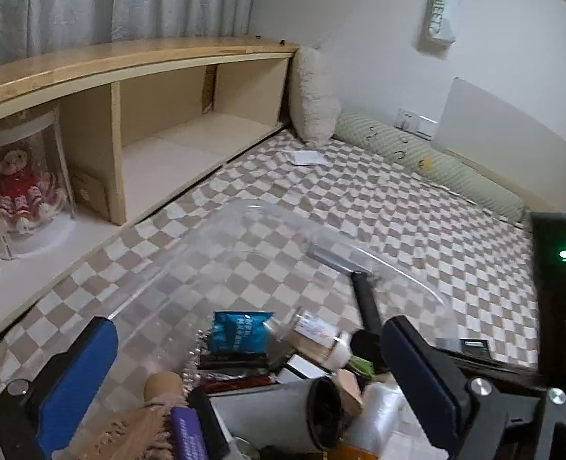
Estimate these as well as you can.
further back: the wooden brush @ (142, 433) or the checked bedcover @ (482, 247) = checked bedcover
estimated depth of the blue packet @ (239, 330) (cm) = 32
the low wooden shelf @ (147, 62) depth (cm) = 39
greater camera distance (the white pillow @ (312, 98), the black cap @ (325, 414)) = white pillow
camera range to the surface at (156, 379) (cm) = 26
spatial distance the low wooden shelf @ (147, 62) to the wooden brush @ (142, 433) (cm) = 46
spatial distance the black cap @ (325, 414) to the white pillow @ (312, 98) (cm) = 93
the surface at (155, 253) distance from viewpoint (cm) = 50
